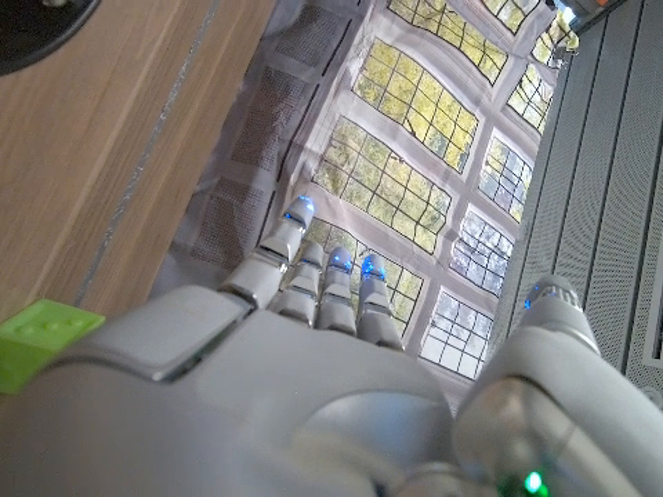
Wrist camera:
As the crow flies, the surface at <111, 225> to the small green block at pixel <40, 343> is 151 millimetres.
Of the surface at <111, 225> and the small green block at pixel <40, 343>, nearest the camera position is the small green block at pixel <40, 343>.
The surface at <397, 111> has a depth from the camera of 738 millimetres.
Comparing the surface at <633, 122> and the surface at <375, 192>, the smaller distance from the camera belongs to the surface at <375, 192>.
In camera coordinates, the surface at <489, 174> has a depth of 830 millimetres.
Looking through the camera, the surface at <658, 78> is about 1324 millimetres away.
